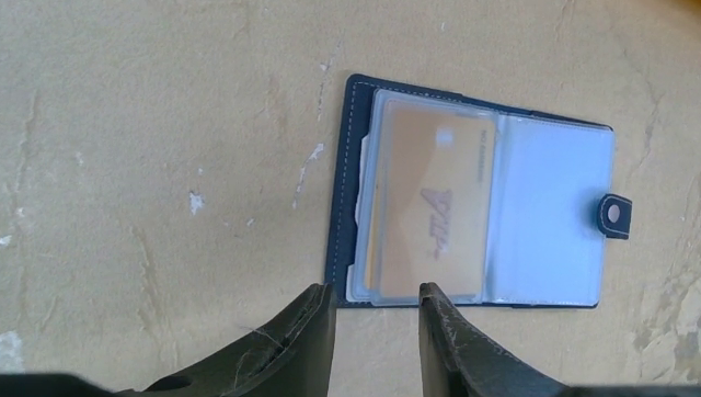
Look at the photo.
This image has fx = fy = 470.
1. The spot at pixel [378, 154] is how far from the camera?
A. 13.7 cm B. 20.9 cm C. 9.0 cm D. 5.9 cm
B.
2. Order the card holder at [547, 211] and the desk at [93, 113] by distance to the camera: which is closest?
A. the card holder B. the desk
B.
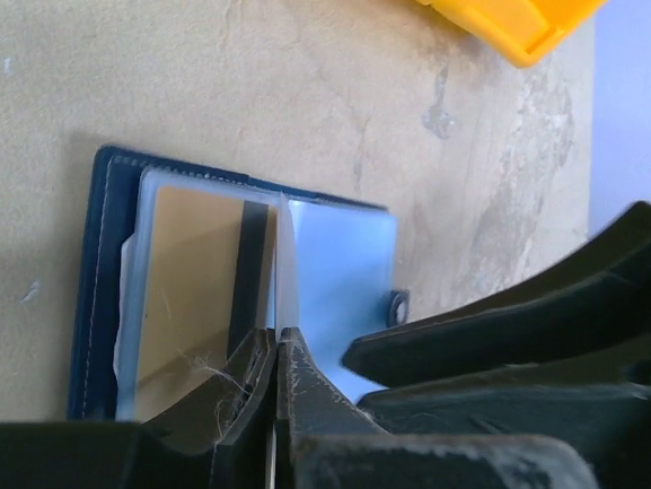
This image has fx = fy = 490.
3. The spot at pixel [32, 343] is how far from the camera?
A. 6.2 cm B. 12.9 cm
B.
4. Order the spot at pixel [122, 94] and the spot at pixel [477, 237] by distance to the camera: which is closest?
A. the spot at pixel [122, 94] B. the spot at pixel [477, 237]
A.
